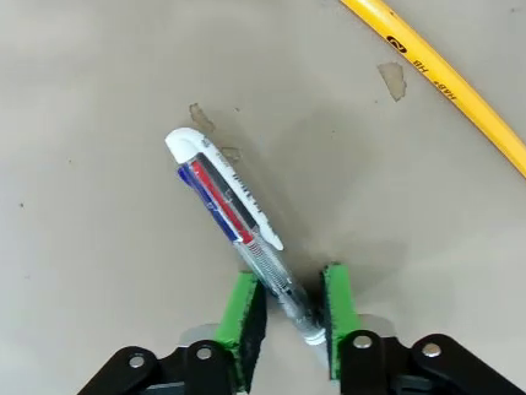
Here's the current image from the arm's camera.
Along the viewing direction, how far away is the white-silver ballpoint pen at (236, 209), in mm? The camera is 134 millimeters from the white-silver ballpoint pen at (236, 209).
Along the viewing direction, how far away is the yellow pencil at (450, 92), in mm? The camera is 123 millimeters from the yellow pencil at (450, 92).
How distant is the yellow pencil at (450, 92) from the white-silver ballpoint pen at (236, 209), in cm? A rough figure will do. Straight line: 7 centimeters.
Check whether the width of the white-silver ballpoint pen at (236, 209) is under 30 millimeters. yes
